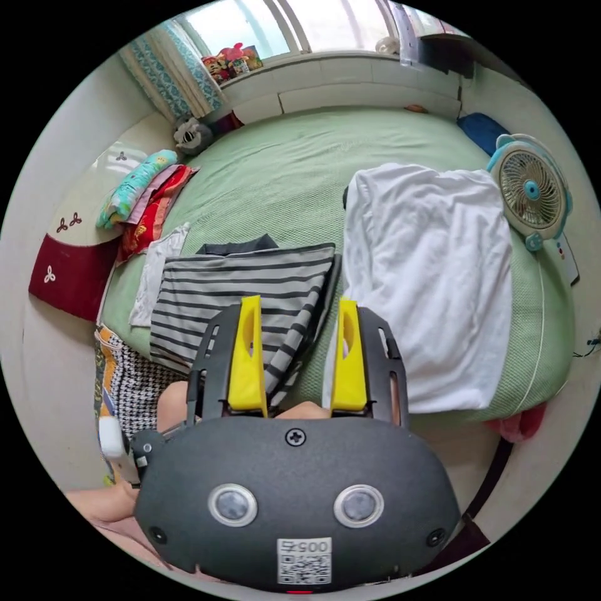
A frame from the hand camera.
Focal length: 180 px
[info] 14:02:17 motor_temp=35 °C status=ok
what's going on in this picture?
a gripper with yellow fingers is in front of a bed with a green cover, which has a striped piece of clothing, white fabric, some folded textiles and a fan on it, with a window behind.
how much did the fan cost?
i can't tell what the fan cost from a photo.
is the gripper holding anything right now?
no, its jaws are open and there doesn't seem to be anything gripped between them.
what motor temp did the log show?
the log shows a motor temp of 35 °c.
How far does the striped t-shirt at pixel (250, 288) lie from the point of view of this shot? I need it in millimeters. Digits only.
358
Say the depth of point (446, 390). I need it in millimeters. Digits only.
148
